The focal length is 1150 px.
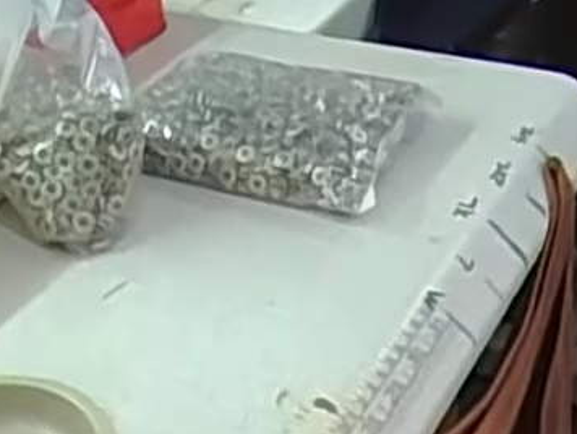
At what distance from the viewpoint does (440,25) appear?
106.5 centimetres

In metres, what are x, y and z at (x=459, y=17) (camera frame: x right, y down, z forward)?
(0.157, -0.183, 1.045)

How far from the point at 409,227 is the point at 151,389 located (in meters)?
0.171

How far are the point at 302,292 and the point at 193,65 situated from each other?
21.2 centimetres

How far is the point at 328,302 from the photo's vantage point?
0.579m

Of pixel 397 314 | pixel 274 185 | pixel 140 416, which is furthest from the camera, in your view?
pixel 274 185

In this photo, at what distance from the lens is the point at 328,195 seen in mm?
634

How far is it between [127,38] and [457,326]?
0.435 meters

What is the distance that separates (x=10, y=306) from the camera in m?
0.595

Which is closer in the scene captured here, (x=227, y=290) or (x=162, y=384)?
(x=162, y=384)

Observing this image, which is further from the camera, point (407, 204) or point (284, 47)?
point (284, 47)

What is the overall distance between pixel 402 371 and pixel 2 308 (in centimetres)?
20.9

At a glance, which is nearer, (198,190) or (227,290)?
(227,290)

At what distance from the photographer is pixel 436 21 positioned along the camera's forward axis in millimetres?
1061

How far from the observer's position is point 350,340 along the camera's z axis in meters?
0.565

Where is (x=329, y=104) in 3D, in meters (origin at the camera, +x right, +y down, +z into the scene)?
(0.024, -0.066, 0.674)

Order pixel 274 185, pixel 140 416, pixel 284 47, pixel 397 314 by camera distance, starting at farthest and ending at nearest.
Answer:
pixel 284 47 > pixel 274 185 > pixel 397 314 > pixel 140 416

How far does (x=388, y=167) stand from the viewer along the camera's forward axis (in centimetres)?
65.2

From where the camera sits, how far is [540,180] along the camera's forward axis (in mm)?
669

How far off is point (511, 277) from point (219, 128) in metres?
0.190

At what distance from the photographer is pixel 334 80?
0.694 meters

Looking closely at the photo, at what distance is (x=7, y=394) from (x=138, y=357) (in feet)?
0.207

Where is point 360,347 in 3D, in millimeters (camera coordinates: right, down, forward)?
(35, 63, 562)
